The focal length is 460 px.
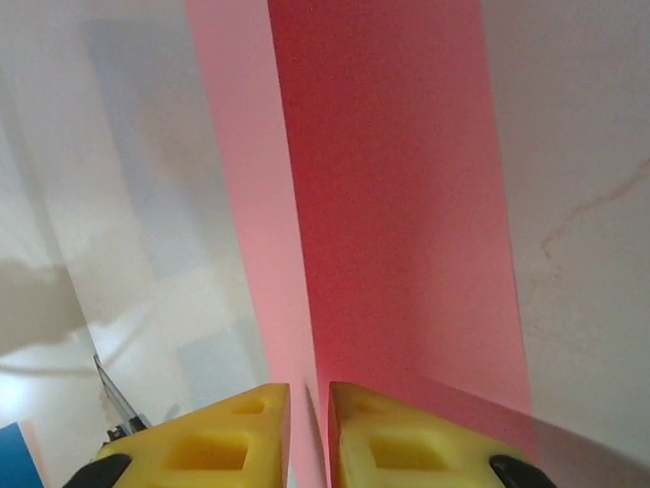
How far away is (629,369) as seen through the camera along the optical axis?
72mm

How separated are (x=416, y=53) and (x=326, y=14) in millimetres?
18

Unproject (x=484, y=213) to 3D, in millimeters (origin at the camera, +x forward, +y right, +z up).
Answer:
(83, 28, 5)

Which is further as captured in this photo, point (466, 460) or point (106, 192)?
point (106, 192)

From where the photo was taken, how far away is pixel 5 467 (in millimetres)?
640

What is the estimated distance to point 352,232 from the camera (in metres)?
0.094

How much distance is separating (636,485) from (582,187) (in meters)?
0.050

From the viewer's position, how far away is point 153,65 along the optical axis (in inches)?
6.91

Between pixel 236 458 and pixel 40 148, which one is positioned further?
pixel 40 148

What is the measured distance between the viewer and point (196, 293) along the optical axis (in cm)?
22.1

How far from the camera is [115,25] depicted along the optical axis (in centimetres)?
19.4

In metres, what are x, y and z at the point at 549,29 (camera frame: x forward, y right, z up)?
(0.065, 0.031, 0.030)

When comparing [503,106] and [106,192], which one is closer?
[503,106]

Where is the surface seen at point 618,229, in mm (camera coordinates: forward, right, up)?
(67, 42, 2)

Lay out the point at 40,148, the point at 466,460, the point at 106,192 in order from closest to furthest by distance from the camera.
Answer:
1. the point at 466,460
2. the point at 106,192
3. the point at 40,148

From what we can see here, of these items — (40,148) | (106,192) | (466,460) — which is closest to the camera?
(466,460)

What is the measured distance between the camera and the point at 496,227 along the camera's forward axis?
0.082m

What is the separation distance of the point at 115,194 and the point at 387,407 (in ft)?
0.839

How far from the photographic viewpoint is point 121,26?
0.189 metres

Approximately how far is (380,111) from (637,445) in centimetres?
6.9

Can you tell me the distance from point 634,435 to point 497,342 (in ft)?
0.080

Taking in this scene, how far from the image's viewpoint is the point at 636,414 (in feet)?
0.240

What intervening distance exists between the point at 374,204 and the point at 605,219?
3.9cm
